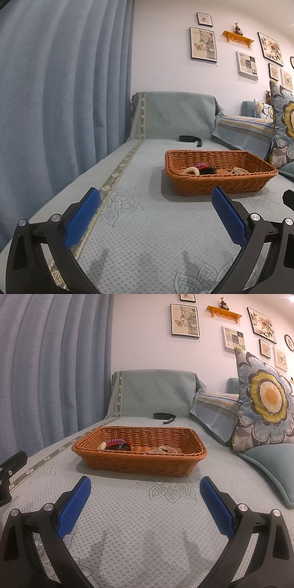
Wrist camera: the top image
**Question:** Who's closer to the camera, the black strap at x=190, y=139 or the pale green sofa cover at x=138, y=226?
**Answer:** The pale green sofa cover

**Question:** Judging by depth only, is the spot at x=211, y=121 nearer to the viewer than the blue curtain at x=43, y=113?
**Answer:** No

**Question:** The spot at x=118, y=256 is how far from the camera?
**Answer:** ~14.0 centimetres

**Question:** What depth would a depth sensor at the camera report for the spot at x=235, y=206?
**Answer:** ~6.9 centimetres

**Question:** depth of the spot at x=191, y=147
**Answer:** ~81.7 centimetres

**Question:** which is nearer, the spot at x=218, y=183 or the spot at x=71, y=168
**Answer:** The spot at x=218, y=183

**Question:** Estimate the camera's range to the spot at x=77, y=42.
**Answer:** ~39.3 centimetres

